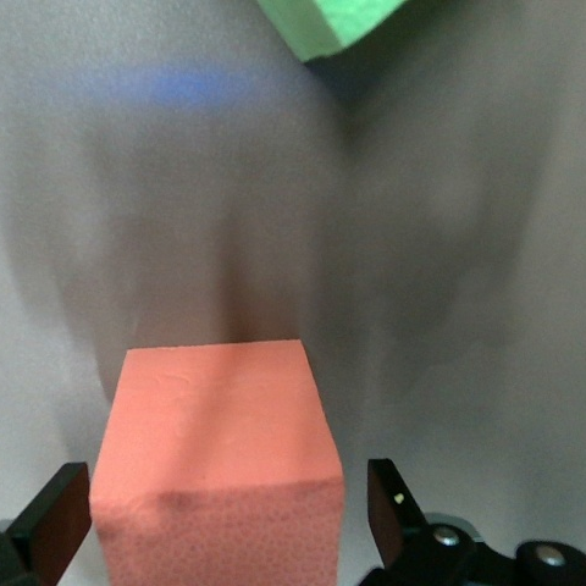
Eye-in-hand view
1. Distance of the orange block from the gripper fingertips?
6.2 centimeters.
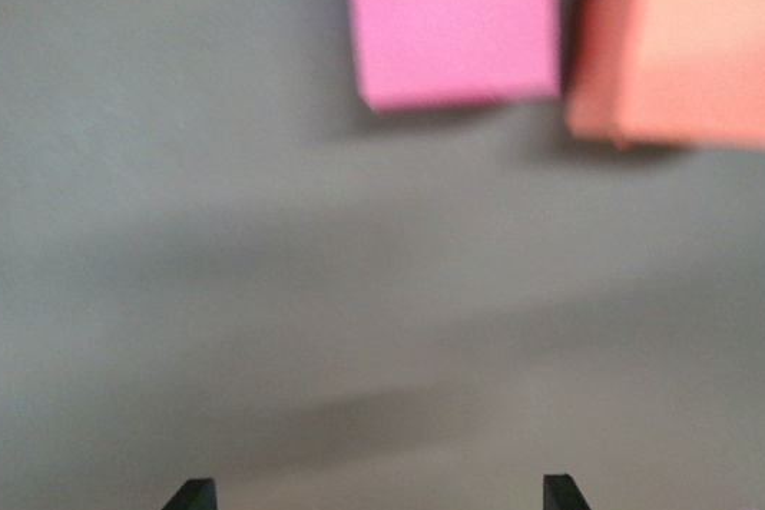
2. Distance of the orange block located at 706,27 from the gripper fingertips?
16.9 centimeters.
